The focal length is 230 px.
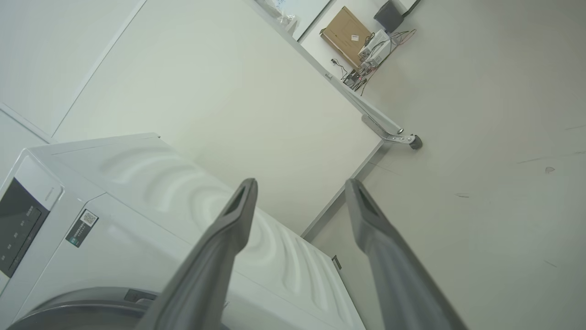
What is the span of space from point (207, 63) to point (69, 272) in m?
0.816

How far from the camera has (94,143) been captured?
18.96 inches

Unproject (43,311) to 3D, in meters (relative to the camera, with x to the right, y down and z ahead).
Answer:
(-0.393, 0.206, 0.330)

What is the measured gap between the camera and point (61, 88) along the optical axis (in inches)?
31.65

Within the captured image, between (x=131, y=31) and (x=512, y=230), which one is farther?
(x=131, y=31)

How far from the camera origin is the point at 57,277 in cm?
35.8

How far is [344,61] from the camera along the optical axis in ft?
9.377

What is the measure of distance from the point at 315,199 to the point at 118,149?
0.786 metres

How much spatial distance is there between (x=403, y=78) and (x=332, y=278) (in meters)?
1.418

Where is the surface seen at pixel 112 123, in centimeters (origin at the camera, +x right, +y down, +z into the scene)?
(-71.6, -23.5, 88.2)

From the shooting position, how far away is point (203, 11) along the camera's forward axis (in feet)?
2.726

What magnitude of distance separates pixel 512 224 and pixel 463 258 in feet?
0.418

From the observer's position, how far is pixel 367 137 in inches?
41.78

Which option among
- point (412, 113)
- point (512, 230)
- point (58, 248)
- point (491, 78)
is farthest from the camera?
point (412, 113)

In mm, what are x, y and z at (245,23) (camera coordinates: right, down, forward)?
(-180, -623, 870)

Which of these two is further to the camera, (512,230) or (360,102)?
(360,102)

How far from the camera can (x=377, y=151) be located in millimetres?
1195

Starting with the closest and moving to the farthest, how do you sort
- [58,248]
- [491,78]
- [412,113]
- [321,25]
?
[58,248], [491,78], [412,113], [321,25]

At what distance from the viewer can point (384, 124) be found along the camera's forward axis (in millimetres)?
1064

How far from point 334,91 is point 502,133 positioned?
2.026 feet

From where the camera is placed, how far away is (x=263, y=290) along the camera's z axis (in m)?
0.464

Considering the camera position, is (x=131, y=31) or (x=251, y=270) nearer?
(x=251, y=270)

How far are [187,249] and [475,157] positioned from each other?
819 millimetres
